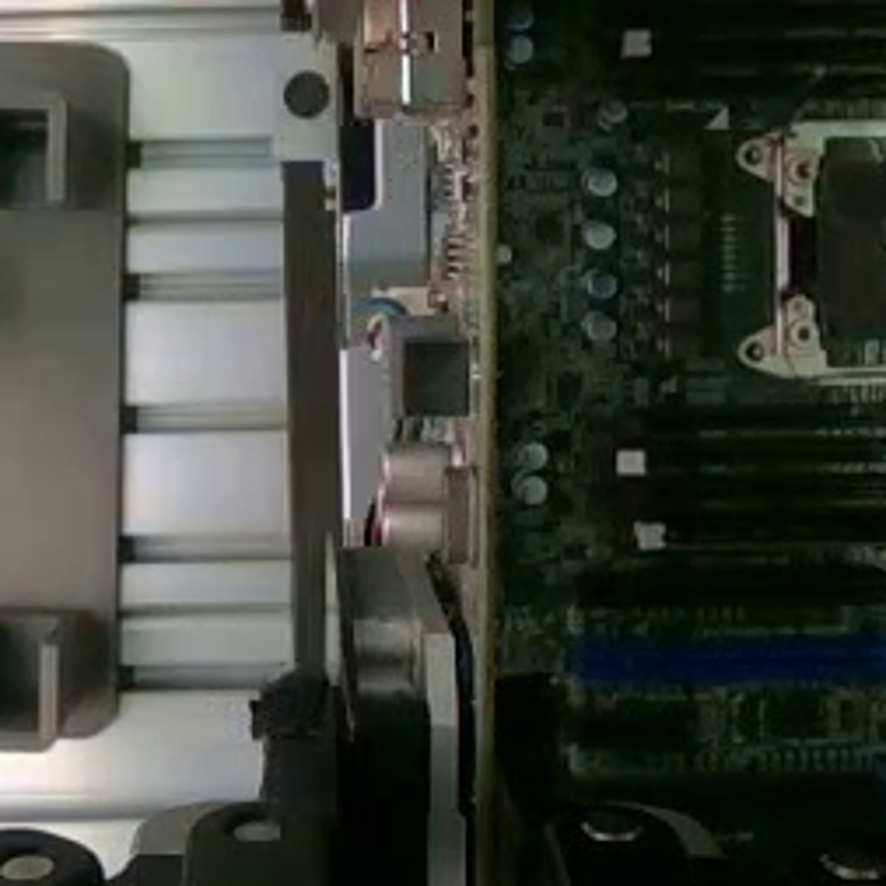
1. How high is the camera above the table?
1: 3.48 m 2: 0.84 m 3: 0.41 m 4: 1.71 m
3
